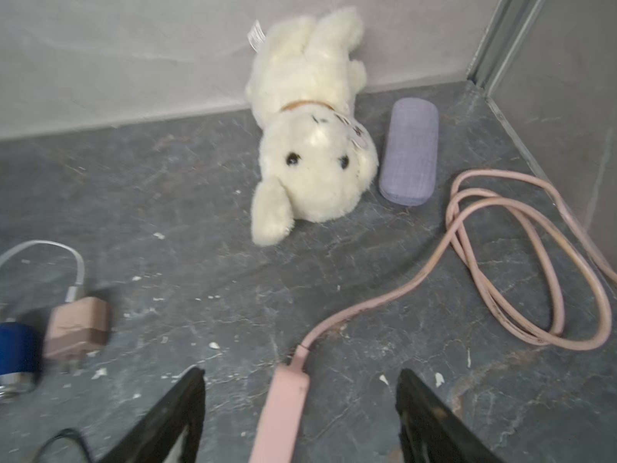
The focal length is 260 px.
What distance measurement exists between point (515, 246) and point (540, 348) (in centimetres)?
9.6

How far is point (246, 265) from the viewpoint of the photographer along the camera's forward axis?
0.296m

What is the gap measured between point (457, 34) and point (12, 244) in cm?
68.6

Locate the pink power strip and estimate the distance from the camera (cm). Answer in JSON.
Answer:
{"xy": [284, 409], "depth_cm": 19.3}

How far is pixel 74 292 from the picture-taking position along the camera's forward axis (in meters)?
0.280

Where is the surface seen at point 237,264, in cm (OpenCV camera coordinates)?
(-8.3, 3.5, 29.7)

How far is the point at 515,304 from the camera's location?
0.849ft

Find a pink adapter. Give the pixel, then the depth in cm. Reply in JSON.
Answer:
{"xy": [77, 333], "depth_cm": 24.2}

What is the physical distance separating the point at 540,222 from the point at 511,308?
3.65 inches

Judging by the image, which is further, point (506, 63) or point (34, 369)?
point (506, 63)

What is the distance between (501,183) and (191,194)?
40.0 cm

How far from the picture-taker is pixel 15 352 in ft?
0.776

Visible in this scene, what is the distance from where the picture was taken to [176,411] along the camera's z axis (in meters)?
0.080

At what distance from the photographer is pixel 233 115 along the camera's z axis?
16.77 inches

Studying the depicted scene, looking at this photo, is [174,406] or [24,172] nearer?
[174,406]

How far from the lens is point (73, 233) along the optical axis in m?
0.329

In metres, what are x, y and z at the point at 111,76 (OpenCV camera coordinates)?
(-0.303, -0.222, 0.392)

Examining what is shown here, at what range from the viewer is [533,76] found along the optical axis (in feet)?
1.249

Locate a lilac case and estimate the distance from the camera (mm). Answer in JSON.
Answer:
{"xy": [410, 152], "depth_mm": 310}

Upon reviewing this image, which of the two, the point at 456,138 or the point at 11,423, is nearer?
the point at 11,423

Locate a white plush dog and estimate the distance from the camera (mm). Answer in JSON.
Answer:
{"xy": [308, 140], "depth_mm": 251}
